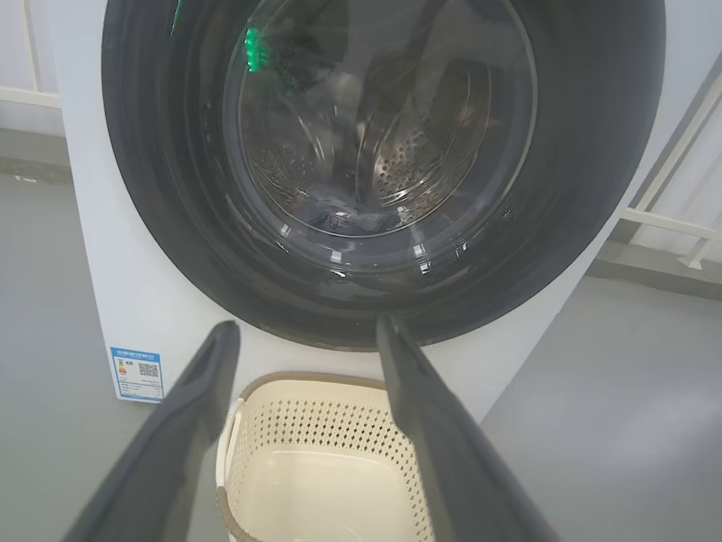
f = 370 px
Looking through the camera, the spot at pixel x=164, y=118 is about 32 centimeters away.
The distance between the lens and the spot at pixel x=158, y=144 is 33 centimeters.
The spot at pixel x=53, y=442 and the spot at pixel x=158, y=144 are 47 centimeters apart.
The spot at pixel x=551, y=64 and the spot at pixel x=283, y=38 sit about 24 centimeters from each other.
Depth-wise, of the spot at pixel x=598, y=223 and the spot at pixel x=283, y=38, the nearer is the spot at pixel x=283, y=38.
